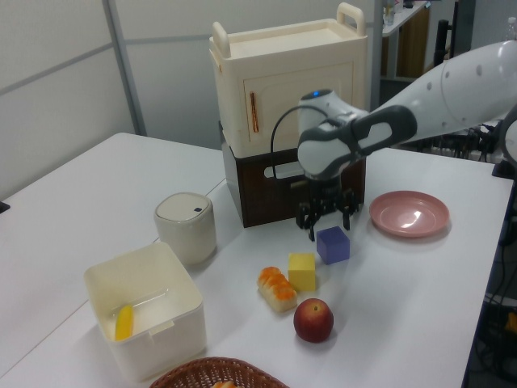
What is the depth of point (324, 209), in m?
1.11
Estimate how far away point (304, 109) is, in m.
1.00
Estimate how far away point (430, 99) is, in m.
0.75
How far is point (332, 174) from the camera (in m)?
0.92
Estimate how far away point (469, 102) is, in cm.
70.8
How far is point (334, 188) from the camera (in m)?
1.08
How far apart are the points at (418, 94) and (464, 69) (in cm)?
7.9
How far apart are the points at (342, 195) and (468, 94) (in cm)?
45.9
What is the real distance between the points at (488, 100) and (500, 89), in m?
0.02
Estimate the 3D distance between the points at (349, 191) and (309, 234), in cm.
13.5
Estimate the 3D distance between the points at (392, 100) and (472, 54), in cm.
13.6
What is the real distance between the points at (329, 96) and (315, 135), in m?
0.13
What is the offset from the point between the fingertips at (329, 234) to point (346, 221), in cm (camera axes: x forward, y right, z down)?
-0.6, 3.7, -2.9
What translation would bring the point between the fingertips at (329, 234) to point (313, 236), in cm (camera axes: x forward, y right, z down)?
-2.6, -4.3, 0.3
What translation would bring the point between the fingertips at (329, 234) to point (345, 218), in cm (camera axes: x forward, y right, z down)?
-0.7, 3.5, -3.7
